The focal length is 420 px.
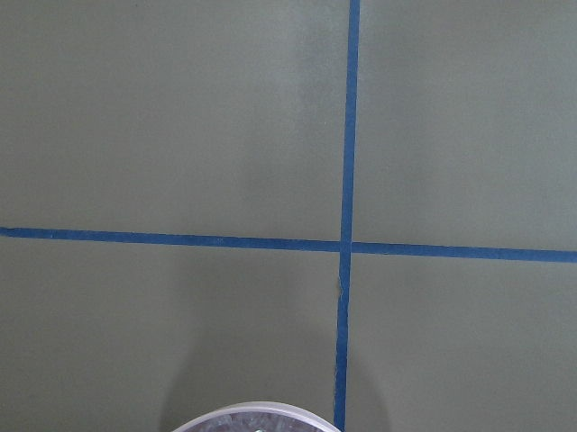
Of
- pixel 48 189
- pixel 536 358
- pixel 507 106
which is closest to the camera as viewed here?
pixel 536 358

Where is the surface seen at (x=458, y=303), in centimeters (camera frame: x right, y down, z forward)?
(15.1, 8.0, 37.2)

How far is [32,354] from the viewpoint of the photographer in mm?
398

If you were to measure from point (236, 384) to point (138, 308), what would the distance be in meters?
0.117

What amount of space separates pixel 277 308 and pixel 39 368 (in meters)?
0.236

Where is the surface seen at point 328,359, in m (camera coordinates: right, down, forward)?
(0.035, 0.131, 0.375)

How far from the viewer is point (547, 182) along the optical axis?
14.92 inches

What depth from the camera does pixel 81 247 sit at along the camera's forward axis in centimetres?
40.8

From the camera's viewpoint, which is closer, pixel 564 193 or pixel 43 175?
pixel 564 193

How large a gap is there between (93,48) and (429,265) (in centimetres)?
40.3

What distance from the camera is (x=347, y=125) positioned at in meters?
0.401

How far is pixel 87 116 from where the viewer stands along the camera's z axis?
16.73 inches

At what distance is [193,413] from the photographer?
379mm

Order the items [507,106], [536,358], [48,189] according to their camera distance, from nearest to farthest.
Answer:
[536,358], [507,106], [48,189]

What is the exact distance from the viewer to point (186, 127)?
41.5cm

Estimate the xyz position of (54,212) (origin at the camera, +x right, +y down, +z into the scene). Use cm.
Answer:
(-23.4, -0.2, 41.5)

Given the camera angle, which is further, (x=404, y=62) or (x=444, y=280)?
(x=404, y=62)

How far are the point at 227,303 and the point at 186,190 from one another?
0.117 metres

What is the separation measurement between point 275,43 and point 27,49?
0.265m

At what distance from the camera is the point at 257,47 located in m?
0.419

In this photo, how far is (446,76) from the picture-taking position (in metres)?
0.399

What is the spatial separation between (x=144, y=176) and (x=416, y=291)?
281 millimetres

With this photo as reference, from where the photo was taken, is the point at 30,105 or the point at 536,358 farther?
the point at 30,105
